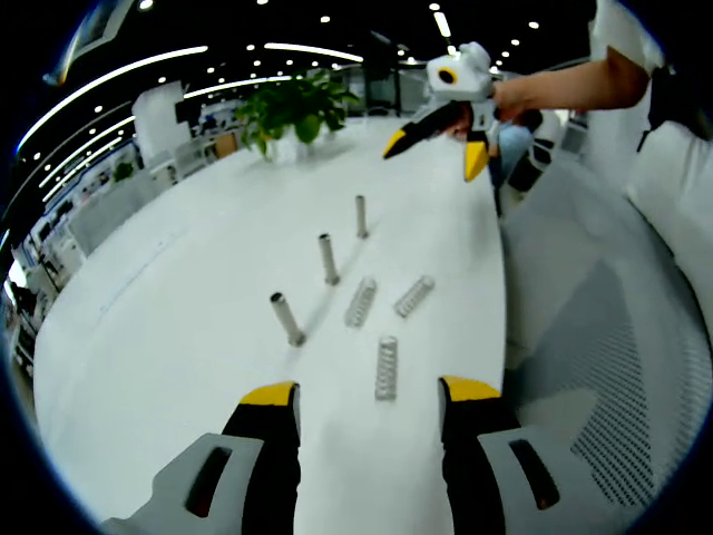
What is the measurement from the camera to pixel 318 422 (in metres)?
0.146

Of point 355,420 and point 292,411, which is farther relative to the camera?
point 355,420

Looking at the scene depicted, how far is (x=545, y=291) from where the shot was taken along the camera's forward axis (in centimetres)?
20.4

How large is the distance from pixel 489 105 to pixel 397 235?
218 millimetres

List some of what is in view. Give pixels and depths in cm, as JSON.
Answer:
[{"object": "potted plant", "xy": [295, 106], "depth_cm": 50.0}]

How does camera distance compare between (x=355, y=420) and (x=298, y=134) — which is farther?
(x=298, y=134)

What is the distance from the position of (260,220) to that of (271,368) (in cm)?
28.0

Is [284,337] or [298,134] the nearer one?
[284,337]

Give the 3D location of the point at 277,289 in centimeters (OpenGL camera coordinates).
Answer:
(-9.7, -1.9, -25.1)

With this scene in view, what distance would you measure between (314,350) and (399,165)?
50.5cm

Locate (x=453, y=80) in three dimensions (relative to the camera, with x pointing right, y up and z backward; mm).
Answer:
(110, 235, -204)

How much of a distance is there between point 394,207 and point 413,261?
0.136 m

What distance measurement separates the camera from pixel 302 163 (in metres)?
0.621

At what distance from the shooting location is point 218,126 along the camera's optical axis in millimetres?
3980

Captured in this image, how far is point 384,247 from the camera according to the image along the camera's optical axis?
0.295 m

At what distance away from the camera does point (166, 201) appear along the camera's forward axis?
0.590m

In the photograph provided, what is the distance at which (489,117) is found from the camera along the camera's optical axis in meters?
0.200

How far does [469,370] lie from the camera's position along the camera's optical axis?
6.65 inches
